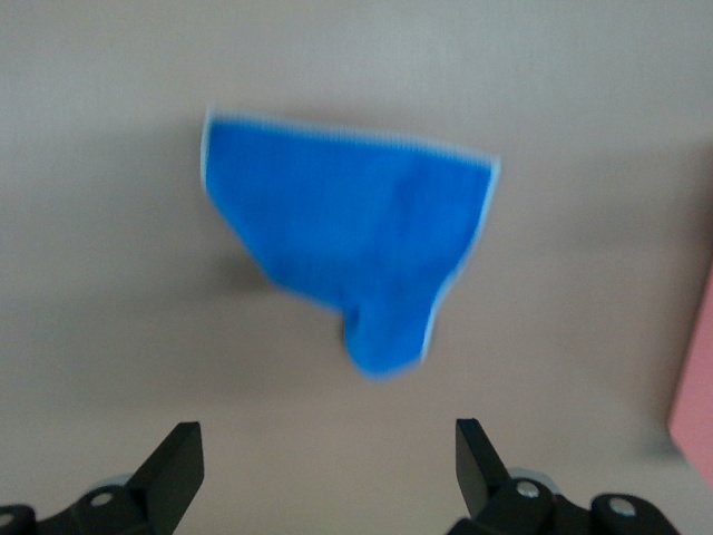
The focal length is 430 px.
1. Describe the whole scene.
A crumpled or folded blue cloth with a lighter edge lies on a plain, pale surface. Two black gripper fingers reach in from the bottom of the photo, and part of a pink object shows at the right edge. The image is a little blurry, with soft shadows on the surface.
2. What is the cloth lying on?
The cloth is on a plain, pale surface.
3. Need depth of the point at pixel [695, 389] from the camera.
The camera is 39.4 cm from the point at pixel [695, 389].
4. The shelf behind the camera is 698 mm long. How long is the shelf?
698 mm
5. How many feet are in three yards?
Nine feet
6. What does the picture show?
It shows a blue cloth on a pale surface in front of a black two-fingered gripper, with part of something pink at the right.
